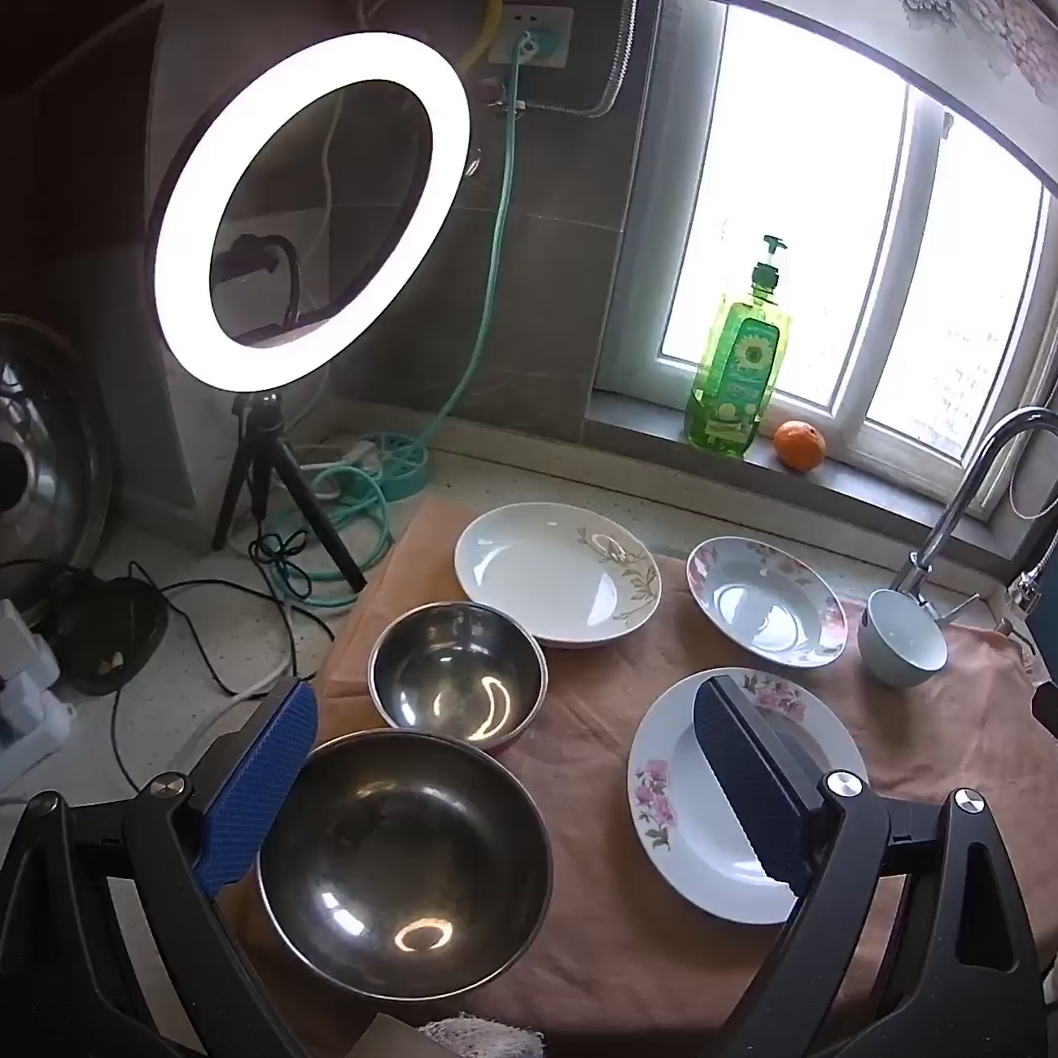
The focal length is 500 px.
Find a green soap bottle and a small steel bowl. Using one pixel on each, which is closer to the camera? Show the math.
Green soap bottle: at (736, 376), depth ≈ 52.3 cm
Small steel bowl: at (456, 670), depth ≈ 33.9 cm
Depths: 33.9 < 52.3
Closer to the camera: small steel bowl
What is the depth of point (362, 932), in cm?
18.3
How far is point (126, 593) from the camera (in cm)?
38.4
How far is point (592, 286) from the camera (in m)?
0.510
